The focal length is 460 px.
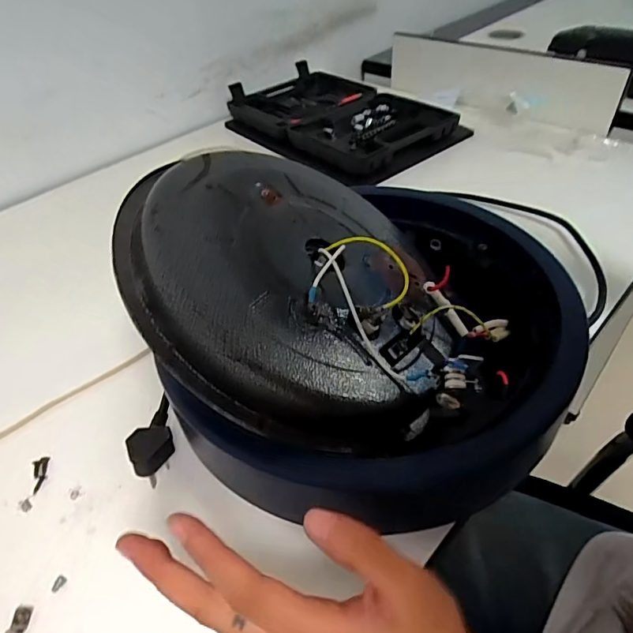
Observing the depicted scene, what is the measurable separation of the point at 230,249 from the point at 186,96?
613 millimetres

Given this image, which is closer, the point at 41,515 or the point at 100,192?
the point at 41,515

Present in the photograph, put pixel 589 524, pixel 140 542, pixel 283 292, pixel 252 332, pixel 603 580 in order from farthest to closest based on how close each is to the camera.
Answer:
1. pixel 589 524
2. pixel 603 580
3. pixel 283 292
4. pixel 252 332
5. pixel 140 542

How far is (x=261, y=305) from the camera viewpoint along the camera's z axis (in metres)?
0.265

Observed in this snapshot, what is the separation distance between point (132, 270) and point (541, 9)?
4.677ft

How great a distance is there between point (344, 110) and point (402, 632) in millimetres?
721

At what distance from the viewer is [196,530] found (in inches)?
7.22

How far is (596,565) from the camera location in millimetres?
429

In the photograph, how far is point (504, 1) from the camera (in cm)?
130.8

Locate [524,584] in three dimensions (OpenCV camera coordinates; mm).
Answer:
(201, 259, 445)

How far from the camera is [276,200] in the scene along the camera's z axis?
340 mm

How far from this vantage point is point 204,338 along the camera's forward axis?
24.1 cm

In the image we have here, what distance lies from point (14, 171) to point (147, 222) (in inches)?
25.31

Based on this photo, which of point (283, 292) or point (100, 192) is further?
point (100, 192)

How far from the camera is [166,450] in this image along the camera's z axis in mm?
329

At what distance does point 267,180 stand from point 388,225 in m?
0.118

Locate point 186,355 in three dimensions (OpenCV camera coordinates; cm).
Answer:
(-7.1, 2.1, 25.1)

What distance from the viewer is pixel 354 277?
0.332 meters

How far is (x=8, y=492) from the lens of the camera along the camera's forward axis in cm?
33.9

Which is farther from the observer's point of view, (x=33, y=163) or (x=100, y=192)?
(x=33, y=163)

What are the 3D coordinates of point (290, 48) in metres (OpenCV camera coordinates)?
(-0.053, -0.532, 0.916)

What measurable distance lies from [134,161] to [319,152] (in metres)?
0.303

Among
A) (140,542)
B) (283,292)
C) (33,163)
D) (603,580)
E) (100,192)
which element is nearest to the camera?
(140,542)
